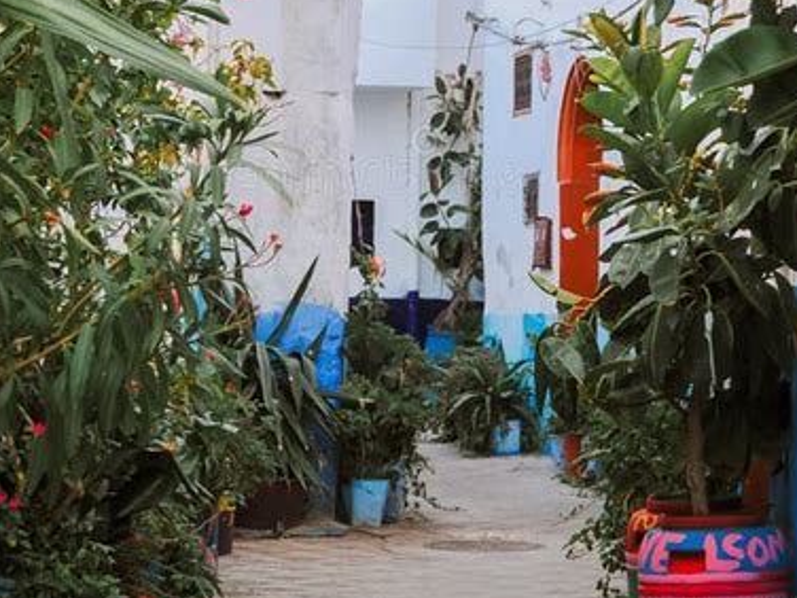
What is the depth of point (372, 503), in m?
16.30
